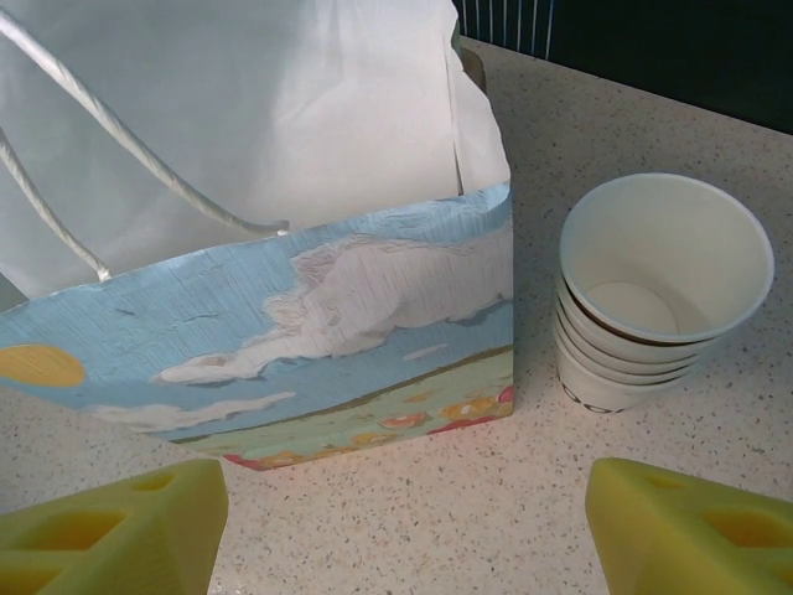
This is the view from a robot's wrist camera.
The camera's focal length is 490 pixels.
Is the white cup at 667,260 leftwards compared to the claw?
=> No.
Is the gripper's aim off the bag at 348,334 by no more than 0.017 meters?
=> No.
The bag at 348,334: how far in front of the fingers, along the direction the hand points?
=> Around 0.098 meters to go.
What is the projected distance from the fingertips to the white cup at 667,260 along the approach direction?
=> 0.184 meters forward.
